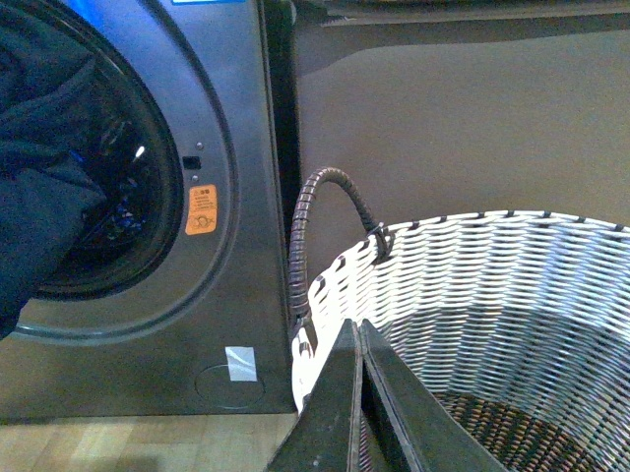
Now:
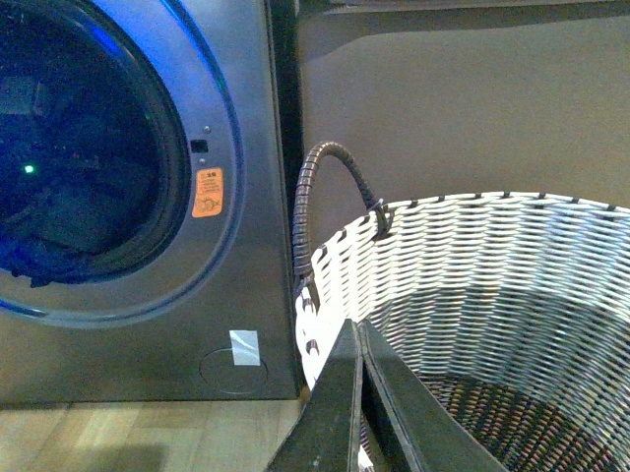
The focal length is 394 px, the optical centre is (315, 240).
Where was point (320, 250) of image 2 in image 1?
[317, 282]
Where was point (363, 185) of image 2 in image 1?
[362, 209]
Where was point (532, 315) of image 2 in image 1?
[535, 334]
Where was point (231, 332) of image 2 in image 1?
[227, 349]
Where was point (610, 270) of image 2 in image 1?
[616, 291]
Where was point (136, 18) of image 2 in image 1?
[124, 31]
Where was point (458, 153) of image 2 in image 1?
[460, 169]
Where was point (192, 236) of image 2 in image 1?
[186, 253]
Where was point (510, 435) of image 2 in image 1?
[512, 453]
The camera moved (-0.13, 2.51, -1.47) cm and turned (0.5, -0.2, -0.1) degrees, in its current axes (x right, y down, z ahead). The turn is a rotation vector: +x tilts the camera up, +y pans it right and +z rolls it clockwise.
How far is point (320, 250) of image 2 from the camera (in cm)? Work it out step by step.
Same point in image 1: (317, 282)
Lens distortion: small
Without the rotation = (317, 282) rotated by (-0.5, 0.2, 0.1) degrees = (318, 285)
Disparity in y = 285 − 250 = 35 px
Pixels from centre = 285 − 240 = 45 px
Depth = (focal length × move down − pixels from centre × move ahead) ÷ disparity = (394 × 2.51 − 45 × (-1.47)) ÷ 35 = (988.94 − (-66.15)) ÷ 35 = 1055.09 ÷ 35 = 30.1 cm
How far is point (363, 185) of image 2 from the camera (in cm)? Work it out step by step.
Same point in image 1: (362, 209)
Lens distortion: small
Without the rotation = (362, 209) rotated by (-0.5, 0.2, 0.1) degrees = (363, 213)
Disparity in y = 213 − 185 = 28 px
Pixels from centre = 213 − 240 = -27 px
Depth = (focal length × move down − pixels from centre × move ahead) ÷ disparity = (394 × 2.51 − (-27) × (-1.47)) ÷ 28 = (988.94 − 39.69) ÷ 28 = 949.25 ÷ 28 = 33.9 cm
